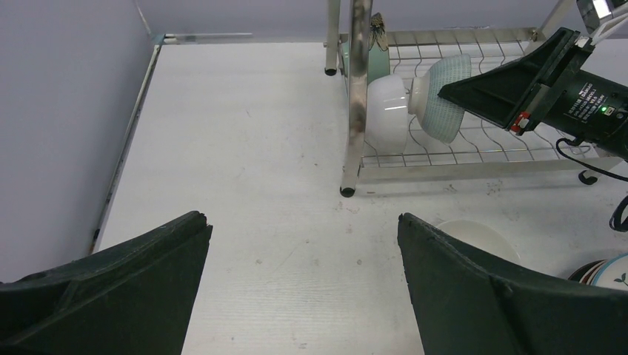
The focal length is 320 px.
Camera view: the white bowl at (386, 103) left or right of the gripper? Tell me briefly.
Relative to my fingers, the white bowl at (386, 103) is on my right.
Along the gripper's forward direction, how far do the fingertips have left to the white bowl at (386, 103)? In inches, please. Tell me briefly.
Along the tool axis, the white bowl at (386, 103) sits beyond the tool tip by 10in.
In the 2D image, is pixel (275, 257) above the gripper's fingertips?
No.
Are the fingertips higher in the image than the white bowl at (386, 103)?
No.
